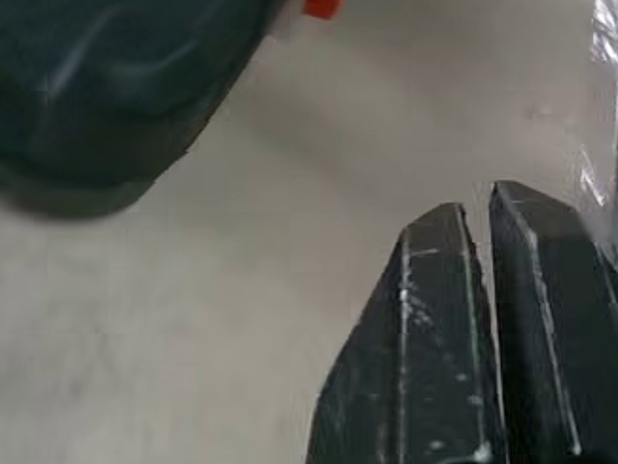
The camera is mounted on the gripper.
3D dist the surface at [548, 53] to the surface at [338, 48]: 4.8 in
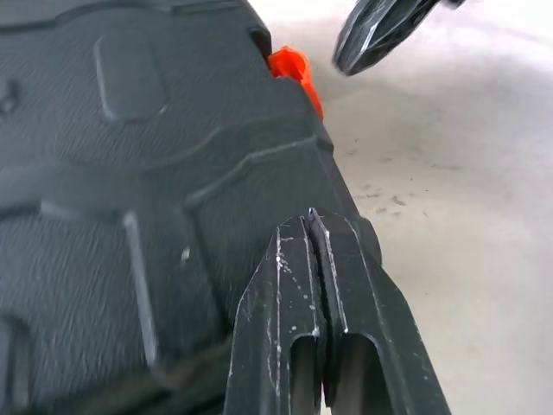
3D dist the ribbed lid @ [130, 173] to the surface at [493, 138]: 8.5 in
